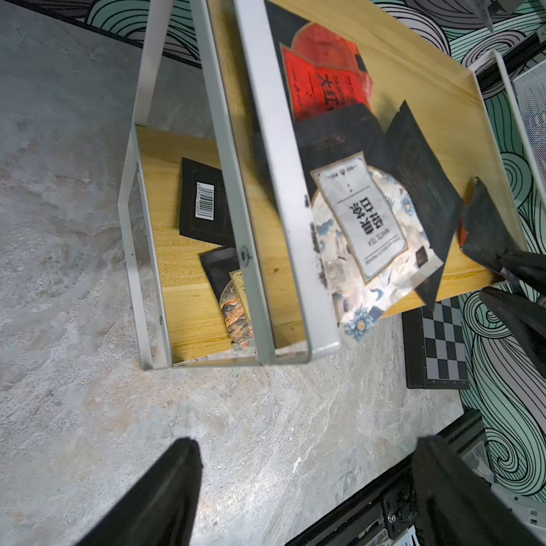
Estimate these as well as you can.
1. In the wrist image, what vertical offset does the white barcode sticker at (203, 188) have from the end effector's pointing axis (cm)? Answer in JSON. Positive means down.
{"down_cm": -2.8}
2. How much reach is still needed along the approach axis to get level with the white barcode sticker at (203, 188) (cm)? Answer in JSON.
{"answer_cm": 23.3}
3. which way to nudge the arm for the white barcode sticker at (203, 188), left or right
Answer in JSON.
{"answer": "left"}
